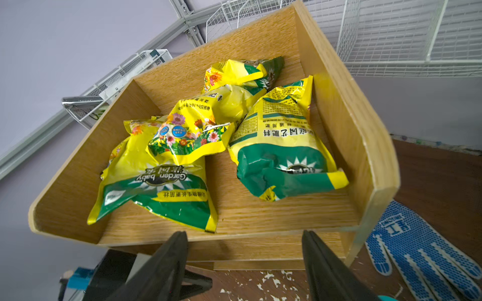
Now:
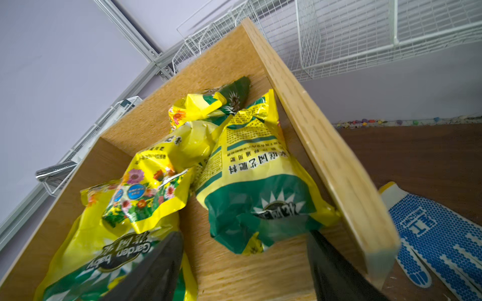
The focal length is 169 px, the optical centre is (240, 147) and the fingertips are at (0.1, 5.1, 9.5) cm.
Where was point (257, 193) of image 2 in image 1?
[284, 156]
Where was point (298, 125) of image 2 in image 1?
[344, 101]
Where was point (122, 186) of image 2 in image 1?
[167, 124]
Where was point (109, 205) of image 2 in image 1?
[155, 136]
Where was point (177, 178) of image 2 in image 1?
[220, 127]
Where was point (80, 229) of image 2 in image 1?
[128, 150]
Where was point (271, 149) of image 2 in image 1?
[301, 126]
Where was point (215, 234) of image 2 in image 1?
[241, 177]
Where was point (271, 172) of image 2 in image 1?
[298, 143]
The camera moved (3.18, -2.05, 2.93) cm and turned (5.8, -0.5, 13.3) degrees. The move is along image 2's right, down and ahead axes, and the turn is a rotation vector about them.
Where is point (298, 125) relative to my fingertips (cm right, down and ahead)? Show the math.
In image 1: (344, 101)
Lens distortion: small
Without the rotation = (344, 101) rotated by (-5.8, 0.5, -13.3) degrees = (332, 97)
Parallax in x = 332 - 298 = 34 px
Pixels from centre = 332 - 240 = 92 px
Depth = (focal length * move right - pixels from centre * move ahead) / parallax = (169 * 3.18 - 92 * 2.93) / 34 = (537.42 - 269.56) / 34 = 267.86 / 34 = 7.9 cm
Right of the camera = (x - centre x) * depth / focal length = (298 - 240) * 7.9 / 169 = 2.7 cm
Down from the camera = (y - centre y) * depth / focal length = (125 - 147) * 7.9 / 169 = -1.0 cm
Offset = (right, down, depth) - fingertips = (2.7, -1.0, 7.9) - (0.1, 5.1, 9.5) = (2.6, -6.1, -1.6) cm
Between the fingers? no
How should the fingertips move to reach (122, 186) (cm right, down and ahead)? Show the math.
In image 1: (167, 124)
Lens distortion: small
Without the rotation = (167, 124) rotated by (-5.8, 0.5, -13.3) degrees = (168, 158)
Parallax in x = 168 - 122 = 46 px
Pixels from centre = 168 - 240 = -72 px
Depth = (focal length * move right - pixels from centre * move ahead) / parallax = (169 * 3.18 - (-72) * 2.93) / 46 = (537.42 - (-210.96)) / 46 = 748.38 / 46 = 16.3 cm
Right of the camera ~ -11.5 cm
Down from the camera ~ 3.5 cm
Offset = (right, down, depth) - fingertips = (-11.5, 3.5, 16.3) - (0.1, 5.1, 9.5) = (-11.6, -1.6, 6.8) cm
Between the fingers? no
